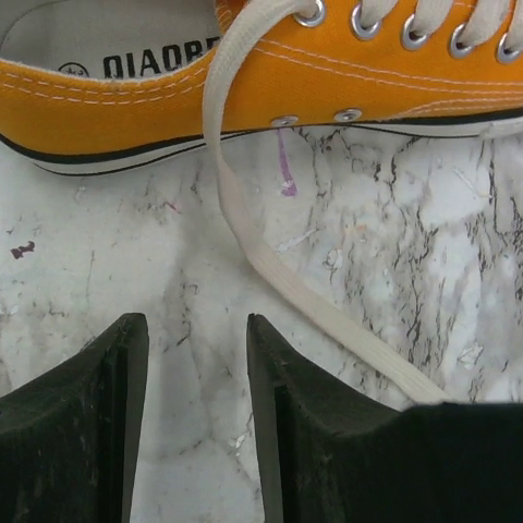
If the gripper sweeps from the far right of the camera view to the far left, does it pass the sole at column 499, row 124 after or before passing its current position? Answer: before
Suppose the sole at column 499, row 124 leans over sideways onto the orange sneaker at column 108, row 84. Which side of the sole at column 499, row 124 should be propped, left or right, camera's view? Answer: left
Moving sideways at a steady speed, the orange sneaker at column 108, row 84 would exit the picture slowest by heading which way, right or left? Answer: right
